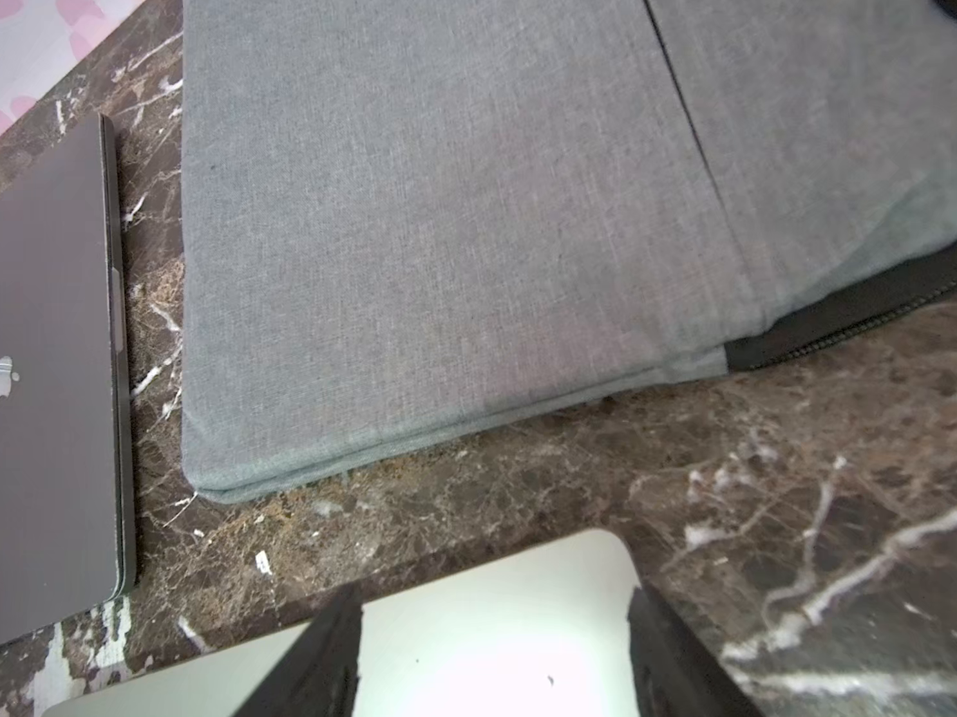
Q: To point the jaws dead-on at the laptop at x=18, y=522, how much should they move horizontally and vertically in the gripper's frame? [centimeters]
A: 28 cm left, then 10 cm down
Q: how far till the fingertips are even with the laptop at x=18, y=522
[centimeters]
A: 12 cm
